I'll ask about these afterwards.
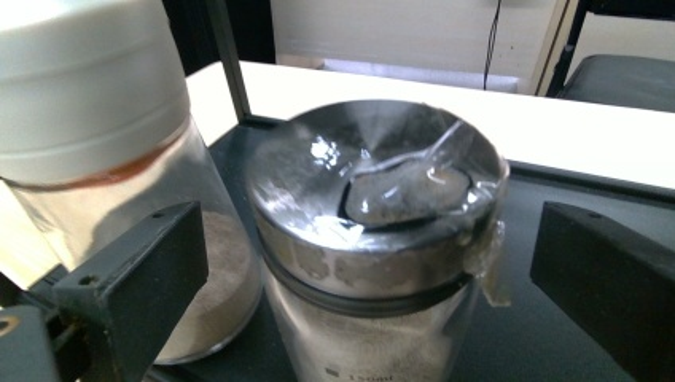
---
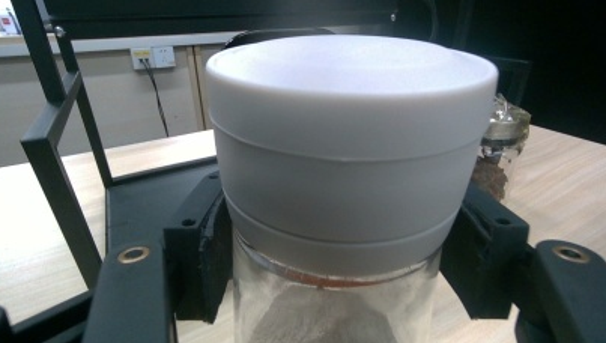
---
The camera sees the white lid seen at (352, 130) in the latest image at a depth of two inches.
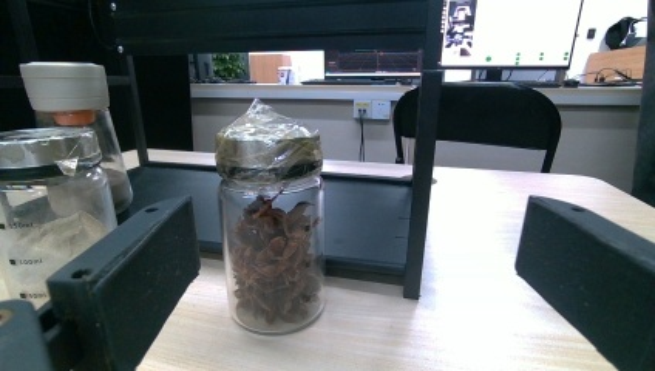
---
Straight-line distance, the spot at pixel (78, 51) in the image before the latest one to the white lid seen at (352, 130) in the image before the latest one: sixty-nine inches.
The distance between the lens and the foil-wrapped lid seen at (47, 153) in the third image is eight inches.
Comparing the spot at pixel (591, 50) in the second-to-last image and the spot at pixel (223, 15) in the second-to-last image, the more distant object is the spot at pixel (591, 50) in the second-to-last image.
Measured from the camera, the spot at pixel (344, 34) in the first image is sixty-four inches away.
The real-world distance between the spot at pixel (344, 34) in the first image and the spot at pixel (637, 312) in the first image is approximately sixty-nine inches.
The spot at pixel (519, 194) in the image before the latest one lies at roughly fourteen inches from the camera.
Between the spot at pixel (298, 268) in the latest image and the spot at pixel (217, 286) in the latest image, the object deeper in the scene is the spot at pixel (217, 286) in the latest image.
